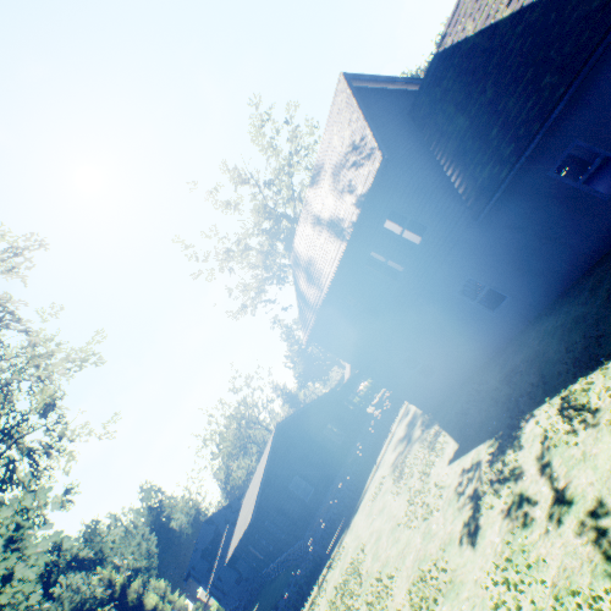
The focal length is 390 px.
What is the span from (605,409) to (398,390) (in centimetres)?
1251

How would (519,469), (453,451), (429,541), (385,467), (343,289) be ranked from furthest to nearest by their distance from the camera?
(385,467) > (343,289) > (453,451) > (429,541) > (519,469)

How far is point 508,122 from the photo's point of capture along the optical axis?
1164cm

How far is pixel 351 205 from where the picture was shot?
50.9 ft

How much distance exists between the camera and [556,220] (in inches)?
473

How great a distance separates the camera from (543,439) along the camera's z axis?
8.88 meters

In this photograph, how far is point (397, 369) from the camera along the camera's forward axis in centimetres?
1904

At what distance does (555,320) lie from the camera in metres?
12.3

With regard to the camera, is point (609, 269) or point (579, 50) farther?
point (609, 269)

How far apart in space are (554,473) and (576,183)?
25.5 feet

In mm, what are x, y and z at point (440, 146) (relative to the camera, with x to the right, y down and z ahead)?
(4828, -5812, 14755)

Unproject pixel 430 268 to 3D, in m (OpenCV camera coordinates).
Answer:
(4.55, -1.39, 14.94)

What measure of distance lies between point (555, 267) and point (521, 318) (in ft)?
7.47

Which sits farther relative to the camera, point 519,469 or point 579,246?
point 579,246

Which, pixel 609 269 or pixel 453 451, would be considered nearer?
pixel 609 269

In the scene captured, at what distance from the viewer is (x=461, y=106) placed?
1371 cm

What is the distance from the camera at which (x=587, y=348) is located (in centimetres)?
954

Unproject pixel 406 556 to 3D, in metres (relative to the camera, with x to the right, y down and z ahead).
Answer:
(2.88, 7.33, 11.72)

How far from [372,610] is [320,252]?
13.8 meters

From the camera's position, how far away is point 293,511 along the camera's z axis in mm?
26415

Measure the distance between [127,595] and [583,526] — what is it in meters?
50.7

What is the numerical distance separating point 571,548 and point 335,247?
502 inches

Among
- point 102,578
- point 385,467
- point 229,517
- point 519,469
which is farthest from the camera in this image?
point 229,517
